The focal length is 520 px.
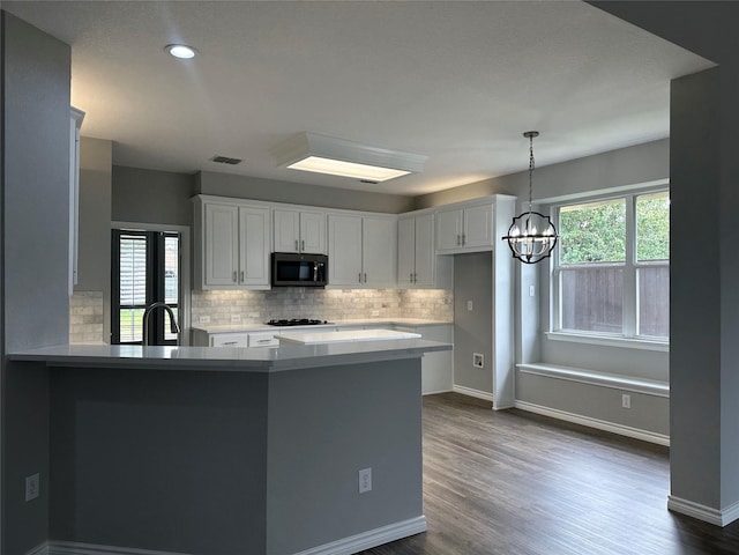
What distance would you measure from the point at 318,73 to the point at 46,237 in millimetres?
1732

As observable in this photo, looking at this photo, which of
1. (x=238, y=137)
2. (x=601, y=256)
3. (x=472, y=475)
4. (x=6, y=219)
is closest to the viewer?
(x=6, y=219)

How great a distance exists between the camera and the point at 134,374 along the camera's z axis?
2.50 meters

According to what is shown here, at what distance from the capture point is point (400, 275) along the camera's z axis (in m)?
7.12

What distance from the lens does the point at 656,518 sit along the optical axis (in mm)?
3039

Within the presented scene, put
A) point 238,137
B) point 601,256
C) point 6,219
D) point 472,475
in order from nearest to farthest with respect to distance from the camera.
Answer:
point 6,219, point 472,475, point 238,137, point 601,256

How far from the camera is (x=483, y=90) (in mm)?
3383

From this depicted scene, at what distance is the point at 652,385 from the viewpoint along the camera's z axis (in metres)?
4.57

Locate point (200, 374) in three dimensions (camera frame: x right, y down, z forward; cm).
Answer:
(-80, 46, 246)

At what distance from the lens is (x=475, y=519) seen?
3.04m

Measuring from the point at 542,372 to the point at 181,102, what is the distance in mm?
4320

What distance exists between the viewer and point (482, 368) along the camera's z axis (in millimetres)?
6359

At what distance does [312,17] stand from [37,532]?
2.79 metres

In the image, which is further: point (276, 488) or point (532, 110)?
point (532, 110)

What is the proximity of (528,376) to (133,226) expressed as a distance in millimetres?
4580

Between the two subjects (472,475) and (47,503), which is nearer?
(47,503)

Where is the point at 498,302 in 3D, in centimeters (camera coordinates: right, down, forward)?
(143, 28, 576)

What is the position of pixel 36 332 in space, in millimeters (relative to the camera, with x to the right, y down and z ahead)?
(-1617, 266, 2514)

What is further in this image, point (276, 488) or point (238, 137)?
point (238, 137)

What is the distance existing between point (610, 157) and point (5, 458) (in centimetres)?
515

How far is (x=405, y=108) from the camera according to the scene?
3725 mm

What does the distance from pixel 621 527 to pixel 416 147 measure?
337cm

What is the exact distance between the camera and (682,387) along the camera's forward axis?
3.13m
